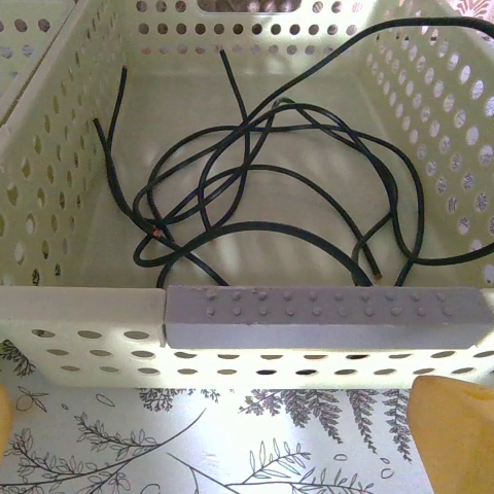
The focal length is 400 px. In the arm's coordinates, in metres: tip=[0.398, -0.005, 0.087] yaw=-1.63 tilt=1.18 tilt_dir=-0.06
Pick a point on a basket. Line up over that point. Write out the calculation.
Basket: at (31, 265)
Spot straight below the gripper: (209, 477)
Offset right in the picture ~ -0.070 m
Offset up in the picture ~ 0.067 m
Picture right, in the arm's axes = (cos(yaw), sin(yaw)) = (cos(-1.63), sin(-1.63)) = (-0.059, -0.998)
Picture up, in the arm's axes = (-sin(yaw), cos(yaw)) = (0.998, -0.059)
Move = offset right * picture right + offset up * picture up = -0.070 * (-0.059, -0.998) + 0.067 * (0.998, -0.059) = (0.071, 0.066) m
Goal = tip + move = (0.398, -0.005) + (0.071, 0.066) = (0.469, 0.061) m
Distance to move = sqrt(0.071**2 + 0.066**2) = 0.097 m
Already lined up (within 0.02 m)? 0.097 >= 0.02, so no
